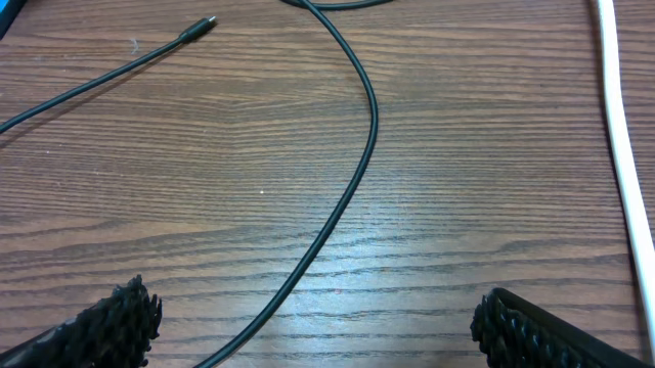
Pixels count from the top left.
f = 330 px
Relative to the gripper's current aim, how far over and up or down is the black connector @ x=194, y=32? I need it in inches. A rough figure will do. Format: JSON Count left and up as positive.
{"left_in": 4, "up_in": 3}
